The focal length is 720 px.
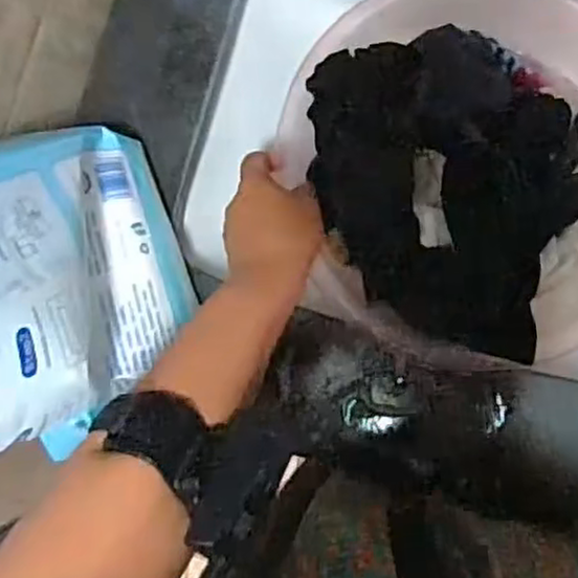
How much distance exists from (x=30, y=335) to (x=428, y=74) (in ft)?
1.19

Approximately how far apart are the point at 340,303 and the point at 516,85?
24.2cm

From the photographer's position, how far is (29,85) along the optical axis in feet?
1.86

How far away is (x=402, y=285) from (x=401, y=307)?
1.7 cm

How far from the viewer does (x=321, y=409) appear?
560 millimetres

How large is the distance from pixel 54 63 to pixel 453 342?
38.9 centimetres

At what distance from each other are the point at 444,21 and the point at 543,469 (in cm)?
37.8

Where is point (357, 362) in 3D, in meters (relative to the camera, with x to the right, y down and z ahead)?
(0.055, 0.055, 0.565)

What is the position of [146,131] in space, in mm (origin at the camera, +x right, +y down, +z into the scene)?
(-116, -132, 602)

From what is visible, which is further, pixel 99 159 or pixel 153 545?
pixel 99 159

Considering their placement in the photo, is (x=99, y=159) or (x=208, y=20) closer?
(x=99, y=159)

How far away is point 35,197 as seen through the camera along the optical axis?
1.456 ft

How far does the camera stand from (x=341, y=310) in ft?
1.86

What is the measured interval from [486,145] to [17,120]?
367 mm

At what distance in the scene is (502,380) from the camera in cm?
54.7

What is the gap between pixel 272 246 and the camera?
0.48m

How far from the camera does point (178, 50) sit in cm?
60.2

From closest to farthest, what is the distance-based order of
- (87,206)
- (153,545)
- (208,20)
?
(153,545)
(87,206)
(208,20)

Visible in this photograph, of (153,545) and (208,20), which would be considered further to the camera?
(208,20)

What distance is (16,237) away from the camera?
421 millimetres

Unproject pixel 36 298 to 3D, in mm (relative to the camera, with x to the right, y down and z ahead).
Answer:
(-135, 3, 419)

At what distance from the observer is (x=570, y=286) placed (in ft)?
1.89

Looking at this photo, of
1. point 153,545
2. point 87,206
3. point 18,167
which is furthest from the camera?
point 87,206
